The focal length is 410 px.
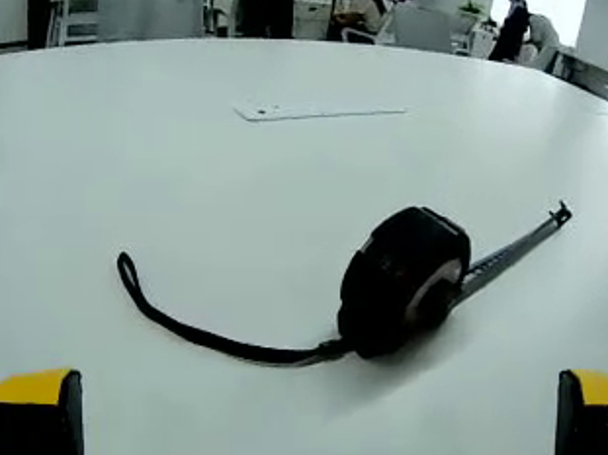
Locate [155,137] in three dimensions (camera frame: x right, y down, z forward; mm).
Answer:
(-180, -105, 465)

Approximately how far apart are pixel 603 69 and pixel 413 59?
5191mm

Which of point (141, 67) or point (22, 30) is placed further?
point (22, 30)

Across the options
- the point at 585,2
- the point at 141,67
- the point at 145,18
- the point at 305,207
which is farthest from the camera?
the point at 585,2

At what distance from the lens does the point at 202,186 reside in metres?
0.389

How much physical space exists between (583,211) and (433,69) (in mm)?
806

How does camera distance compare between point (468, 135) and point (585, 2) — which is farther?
point (585, 2)

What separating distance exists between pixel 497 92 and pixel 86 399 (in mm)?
1180

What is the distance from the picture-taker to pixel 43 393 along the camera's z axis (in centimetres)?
8.6

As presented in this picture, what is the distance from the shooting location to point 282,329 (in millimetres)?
258

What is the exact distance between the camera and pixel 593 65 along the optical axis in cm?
439.3

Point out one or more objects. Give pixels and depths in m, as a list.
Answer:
- tape measure (403, 280): 0.216 m

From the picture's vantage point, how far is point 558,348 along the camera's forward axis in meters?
0.261

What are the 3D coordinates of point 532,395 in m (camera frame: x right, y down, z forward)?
(0.147, 0.115, 0.226)

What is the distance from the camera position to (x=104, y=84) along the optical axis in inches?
24.09

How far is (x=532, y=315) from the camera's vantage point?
0.957 feet

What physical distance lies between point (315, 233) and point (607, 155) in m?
0.781

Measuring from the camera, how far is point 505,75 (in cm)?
135.6
